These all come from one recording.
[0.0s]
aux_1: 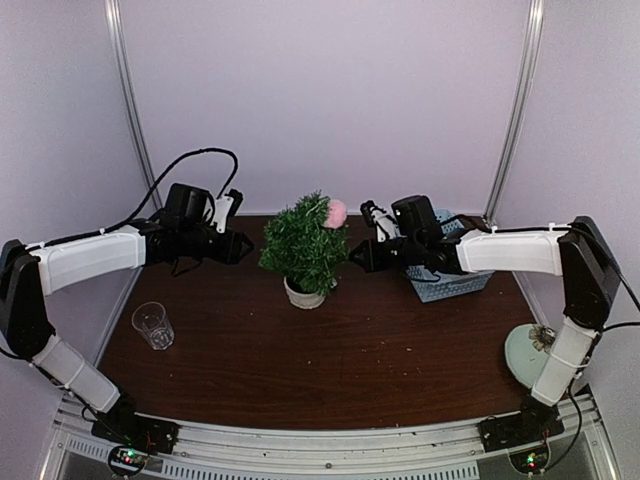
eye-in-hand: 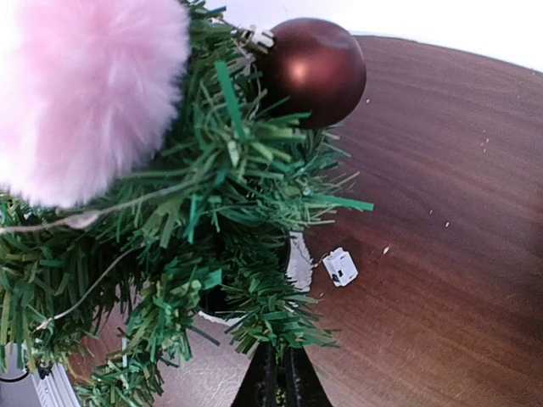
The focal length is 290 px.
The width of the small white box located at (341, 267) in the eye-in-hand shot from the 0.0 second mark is 2.3 centimetres.
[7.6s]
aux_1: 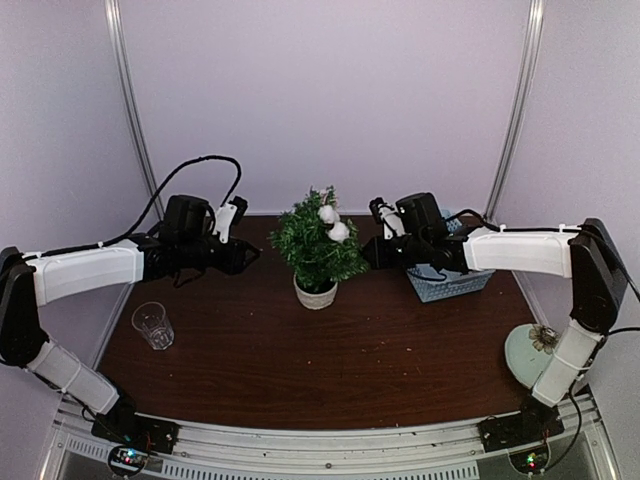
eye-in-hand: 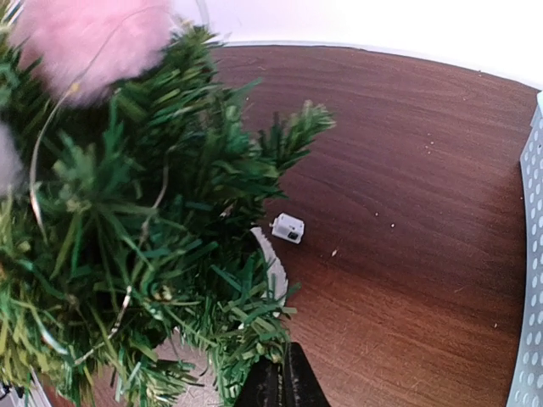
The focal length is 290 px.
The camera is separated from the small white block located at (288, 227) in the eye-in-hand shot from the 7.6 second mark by 26.8 centimetres.
